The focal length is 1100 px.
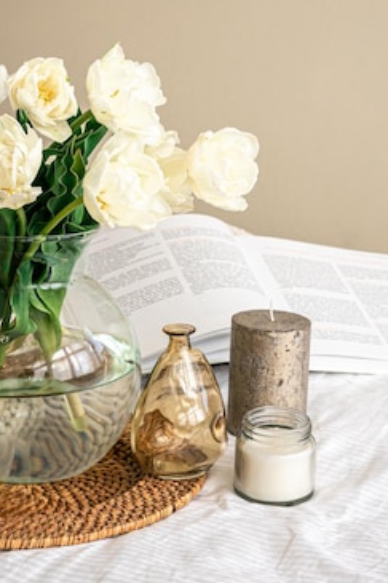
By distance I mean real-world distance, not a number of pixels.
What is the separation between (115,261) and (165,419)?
1.24 feet

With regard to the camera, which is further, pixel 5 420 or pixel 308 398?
pixel 308 398

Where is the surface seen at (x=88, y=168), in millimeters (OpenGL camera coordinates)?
(-79, 92, -822)

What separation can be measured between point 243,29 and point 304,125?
0.23m

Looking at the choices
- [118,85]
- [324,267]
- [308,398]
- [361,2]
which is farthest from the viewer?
[361,2]

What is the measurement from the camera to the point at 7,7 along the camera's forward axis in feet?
8.05

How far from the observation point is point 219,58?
89.5 inches

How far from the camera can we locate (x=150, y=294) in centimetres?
120

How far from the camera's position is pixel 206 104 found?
2.32 m

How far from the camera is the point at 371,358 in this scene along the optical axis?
122 centimetres

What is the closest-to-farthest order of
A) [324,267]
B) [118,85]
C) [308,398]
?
1. [118,85]
2. [308,398]
3. [324,267]

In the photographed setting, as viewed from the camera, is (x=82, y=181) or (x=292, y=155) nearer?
(x=82, y=181)

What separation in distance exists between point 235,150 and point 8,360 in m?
0.24

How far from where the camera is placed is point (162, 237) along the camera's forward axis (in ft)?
4.30

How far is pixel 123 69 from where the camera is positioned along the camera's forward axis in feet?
2.55

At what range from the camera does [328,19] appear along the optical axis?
2.14m

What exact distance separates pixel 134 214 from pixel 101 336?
0.15 metres

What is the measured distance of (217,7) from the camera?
224 cm

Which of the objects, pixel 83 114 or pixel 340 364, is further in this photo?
pixel 340 364

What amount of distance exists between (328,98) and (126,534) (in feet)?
4.86

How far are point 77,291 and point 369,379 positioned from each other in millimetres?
447

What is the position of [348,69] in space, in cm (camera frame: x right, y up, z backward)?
(30, 44, -215)

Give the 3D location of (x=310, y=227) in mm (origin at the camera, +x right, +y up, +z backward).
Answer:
(245, 134, -2309)
